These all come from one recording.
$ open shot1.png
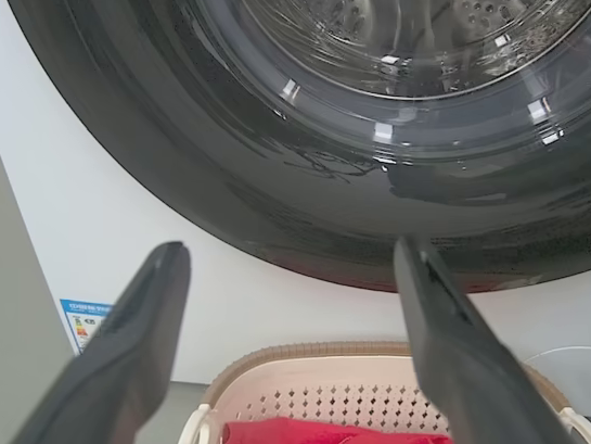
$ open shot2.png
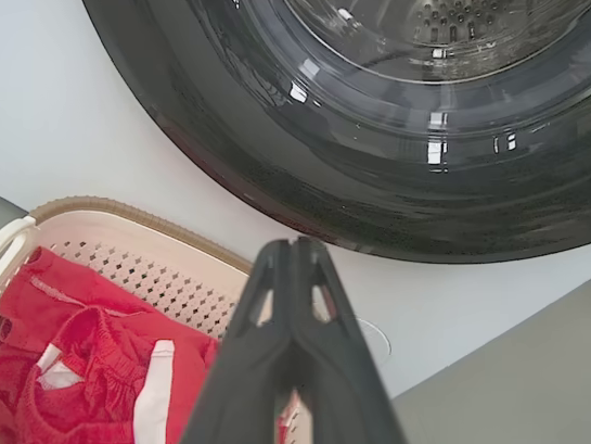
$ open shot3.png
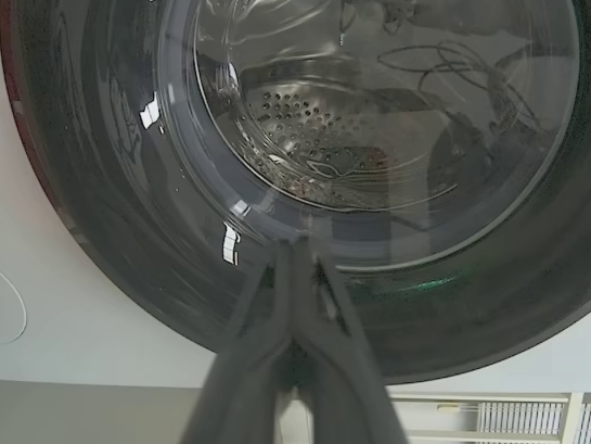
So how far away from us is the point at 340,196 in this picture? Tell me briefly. The depth of the point at 340,196 is 40.8cm.
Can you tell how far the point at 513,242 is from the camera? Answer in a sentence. In this image, the depth of the point at 513,242 is roughly 38.0cm.
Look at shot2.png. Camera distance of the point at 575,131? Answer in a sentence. Judging by eye, the point at 575,131 is 34.0cm from the camera.
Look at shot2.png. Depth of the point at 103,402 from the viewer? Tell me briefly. The point at 103,402 sits 41.2cm from the camera.
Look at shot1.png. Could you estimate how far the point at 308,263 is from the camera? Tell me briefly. The scene depth at the point at 308,263 is 37.1cm.
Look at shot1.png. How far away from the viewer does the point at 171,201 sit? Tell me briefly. From the lens, the point at 171,201 is about 35.3cm away.
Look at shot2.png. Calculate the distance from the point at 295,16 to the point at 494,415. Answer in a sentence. The distance of the point at 295,16 from the point at 494,415 is about 63.4cm.
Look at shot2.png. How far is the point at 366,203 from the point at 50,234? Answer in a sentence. The point at 366,203 and the point at 50,234 sit about 24.7cm from each other.
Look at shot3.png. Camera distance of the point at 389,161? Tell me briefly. The point at 389,161 sits 38.9cm from the camera.
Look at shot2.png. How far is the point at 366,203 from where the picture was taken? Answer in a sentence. Looking through the camera, the point at 366,203 is about 39.0cm away.
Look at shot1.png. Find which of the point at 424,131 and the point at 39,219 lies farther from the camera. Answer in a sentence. Between the point at 39,219 and the point at 424,131, the one that lies farther from the camera is the point at 39,219.
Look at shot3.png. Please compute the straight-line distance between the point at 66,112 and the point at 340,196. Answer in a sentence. The point at 66,112 and the point at 340,196 sit about 20.3cm from each other.
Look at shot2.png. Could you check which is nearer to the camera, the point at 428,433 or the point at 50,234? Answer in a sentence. Out of the point at 428,433 and the point at 50,234, closest to the camera is the point at 50,234.
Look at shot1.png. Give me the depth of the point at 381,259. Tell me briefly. Measured from the camera, the point at 381,259 is 35.8cm away.
